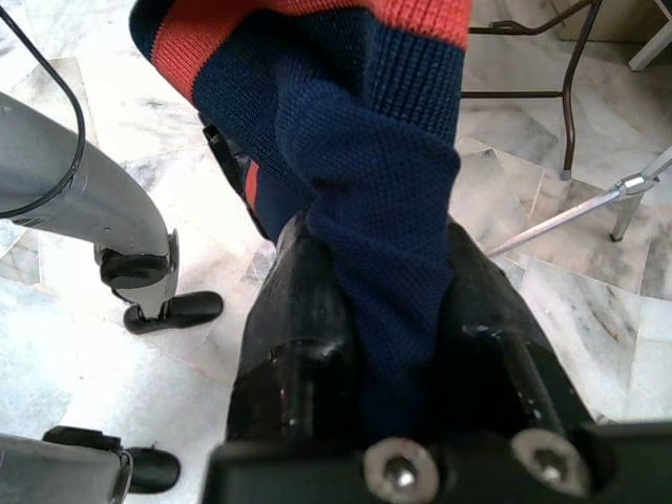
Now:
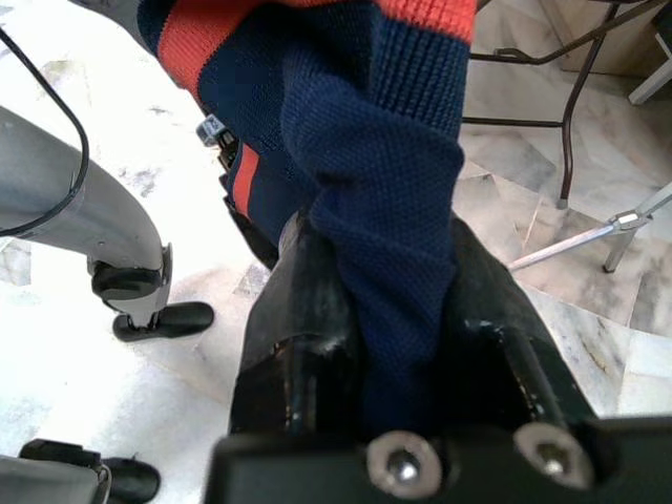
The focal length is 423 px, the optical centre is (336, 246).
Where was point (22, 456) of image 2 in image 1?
[45, 439]
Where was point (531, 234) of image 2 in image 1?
[536, 207]
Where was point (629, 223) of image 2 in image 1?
[635, 186]
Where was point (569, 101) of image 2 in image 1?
[568, 70]
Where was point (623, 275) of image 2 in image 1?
[631, 243]
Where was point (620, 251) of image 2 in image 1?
[626, 218]
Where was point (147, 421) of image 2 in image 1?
[164, 410]
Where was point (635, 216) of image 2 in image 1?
[642, 179]
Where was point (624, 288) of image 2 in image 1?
[632, 255]
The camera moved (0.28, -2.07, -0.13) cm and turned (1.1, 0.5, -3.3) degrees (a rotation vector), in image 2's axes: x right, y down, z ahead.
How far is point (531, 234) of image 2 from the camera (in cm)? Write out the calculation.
Same point in image 1: (536, 207)
Lens distortion: small
Corrected for the turn = (536, 207) rotated by (-1.1, -0.5, 3.3) degrees = (533, 227)
Shift in y = 227 - 234 = -7 px, too small to triangulate
Estimated depth ≈ 109.4 cm
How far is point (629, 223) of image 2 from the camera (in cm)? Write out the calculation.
Same point in image 1: (635, 186)
Lens distortion: small
Corrected for the turn = (635, 186) rotated by (-1.1, -0.5, 3.3) degrees = (632, 212)
Shift in y = 212 - 223 = -11 px
Pixels from centre = 212 - 246 = -34 px
Depth = (focal length * move down - pixels from centre * move ahead) / shift = (423 * (-2.07) - (-34) * (-0.13)) / (-11) = (-875.61 - 4.42) / (-11) = -880.03 / (-11) = 80.0 cm
